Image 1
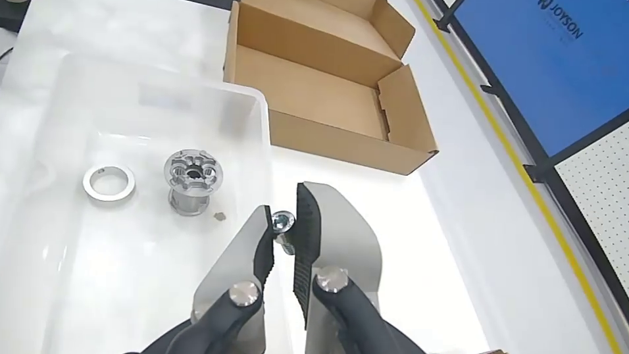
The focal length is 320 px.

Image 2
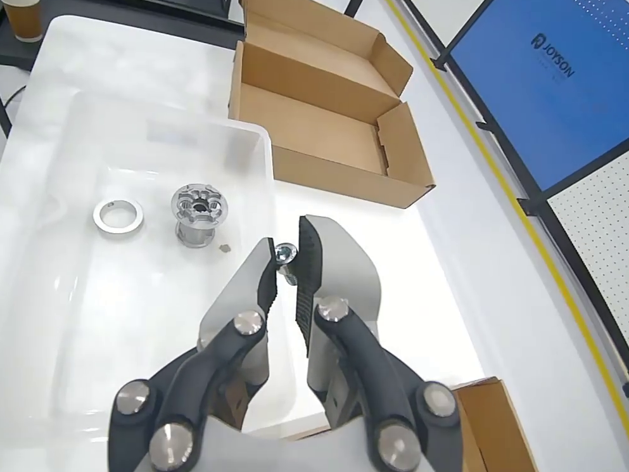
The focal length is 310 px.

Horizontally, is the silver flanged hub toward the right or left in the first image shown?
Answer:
left
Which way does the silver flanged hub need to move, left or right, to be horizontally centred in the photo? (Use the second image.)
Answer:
right
